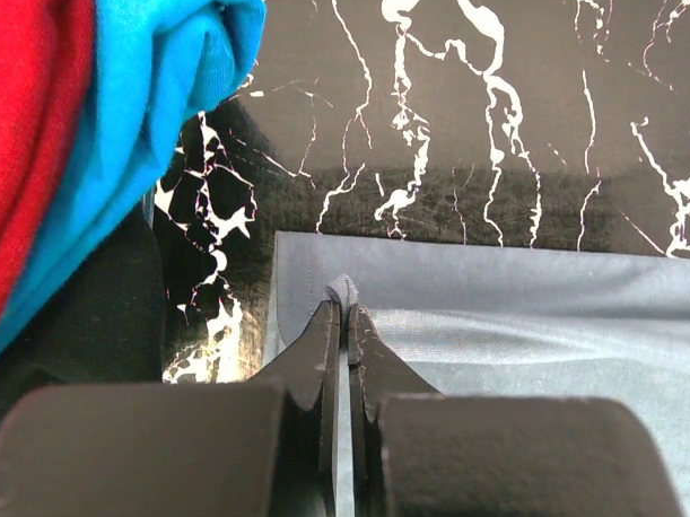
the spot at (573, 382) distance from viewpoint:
23.7 cm
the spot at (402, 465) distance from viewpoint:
3.9 cm
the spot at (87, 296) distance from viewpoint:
10.7 cm
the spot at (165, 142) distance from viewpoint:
10.9 cm
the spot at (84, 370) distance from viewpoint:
10.1 cm
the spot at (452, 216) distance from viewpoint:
22.5 cm
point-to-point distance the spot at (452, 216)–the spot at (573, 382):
11.4 cm
